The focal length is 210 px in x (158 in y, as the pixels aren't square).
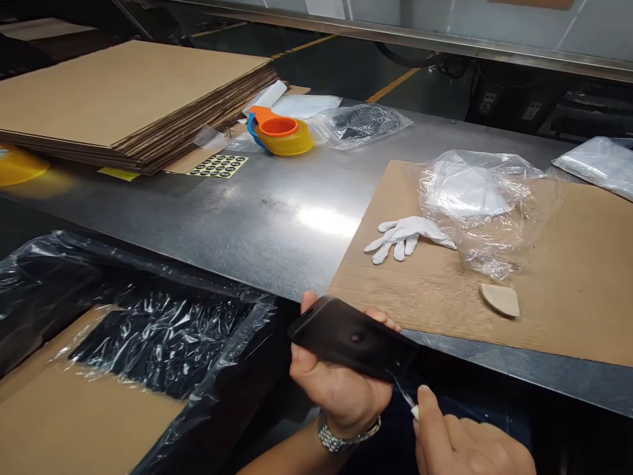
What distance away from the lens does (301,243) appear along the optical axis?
40.9cm

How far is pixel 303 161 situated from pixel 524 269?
545mm

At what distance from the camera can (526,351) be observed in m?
0.203

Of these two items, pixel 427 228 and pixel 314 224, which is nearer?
pixel 427 228

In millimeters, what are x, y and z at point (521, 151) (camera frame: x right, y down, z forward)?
(472, -287, 379)

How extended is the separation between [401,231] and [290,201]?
0.239 meters

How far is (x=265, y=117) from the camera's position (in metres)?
0.570

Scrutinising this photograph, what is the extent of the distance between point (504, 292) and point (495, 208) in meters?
0.208

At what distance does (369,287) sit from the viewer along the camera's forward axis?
0.325m

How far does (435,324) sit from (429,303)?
3.8 centimetres

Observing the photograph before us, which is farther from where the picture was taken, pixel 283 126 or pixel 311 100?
pixel 311 100

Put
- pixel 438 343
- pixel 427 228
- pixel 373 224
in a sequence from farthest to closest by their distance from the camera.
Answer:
1. pixel 373 224
2. pixel 427 228
3. pixel 438 343

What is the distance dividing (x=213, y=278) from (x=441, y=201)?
1.463 feet

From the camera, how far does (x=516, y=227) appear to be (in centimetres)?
28.8

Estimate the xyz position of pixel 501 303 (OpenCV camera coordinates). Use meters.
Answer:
(0.247, 0.128, 0.230)

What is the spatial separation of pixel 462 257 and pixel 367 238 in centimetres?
16.8

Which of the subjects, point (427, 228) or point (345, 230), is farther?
point (345, 230)

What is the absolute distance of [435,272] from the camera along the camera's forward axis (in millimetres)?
301

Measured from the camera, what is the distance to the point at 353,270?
0.349m

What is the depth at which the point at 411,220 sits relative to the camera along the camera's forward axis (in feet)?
1.103

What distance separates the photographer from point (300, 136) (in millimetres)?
537

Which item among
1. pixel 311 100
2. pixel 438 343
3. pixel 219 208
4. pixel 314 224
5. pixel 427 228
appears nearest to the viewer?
pixel 438 343

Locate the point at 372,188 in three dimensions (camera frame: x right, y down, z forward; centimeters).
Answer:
(10.9, -13.9, 44.4)
